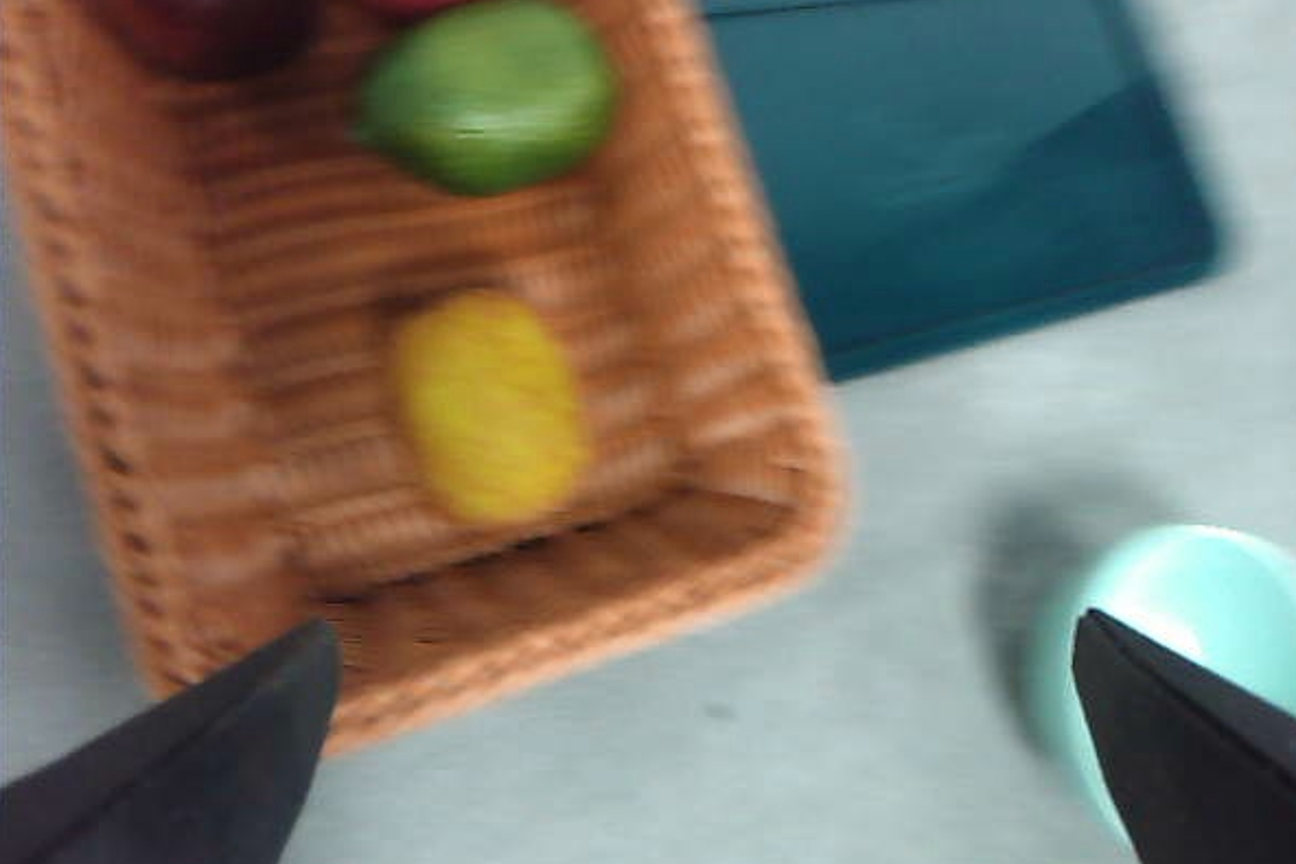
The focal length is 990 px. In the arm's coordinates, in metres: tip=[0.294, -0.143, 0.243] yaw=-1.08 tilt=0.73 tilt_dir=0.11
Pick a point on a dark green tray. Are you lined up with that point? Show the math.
Dark green tray: pixel (973, 167)
Spot straight below the gripper: (536, 684)
Gap right in the image ≈ 0.181 m
Gap up in the image ≈ 0.214 m
Image right, in the arm's axes = (cos(yaw), sin(yaw)) = (cos(-1.08), sin(-1.08)) = (0.471, -0.882)
Image up, in the arm's axes = (-sin(yaw), cos(yaw)) = (0.882, 0.471)
Move = gap right * image right + gap up * image up = 0.181 * (0.471, -0.882) + 0.214 * (0.882, 0.471) = (0.274, -0.059) m
Target = tip + move = (0.294, -0.143) + (0.274, -0.059) = (0.568, -0.202) m
Length of the move = sqrt(0.274^2 + (-0.059)^2) = 0.280 m
Lined up (within 0.02 m)? 0.280 >= 0.02, so no
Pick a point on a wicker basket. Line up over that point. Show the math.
Wicker basket: pixel (224, 254)
Spot straight below the gripper: (536, 684)
Gap right in the image ≈ -0.097 m
Gap up in the image ≈ 0.130 m
Image right, in the arm's axes = (cos(yaw), sin(yaw)) = (cos(-1.08), sin(-1.08)) = (0.471, -0.882)
Image up, in the arm's axes = (-sin(yaw), cos(yaw)) = (0.882, 0.471)
Move = gap right * image right + gap up * image up = -0.097 * (0.471, -0.882) + 0.130 * (0.882, 0.471) = (0.069, 0.147) m
Target = tip + move = (0.294, -0.143) + (0.069, 0.147) = (0.363, 0.004) m
Length of the move = sqrt(0.069^2 + 0.147^2) = 0.162 m
Lined up before the move (within 0.02 m)? 0.162 >= 0.02, so no
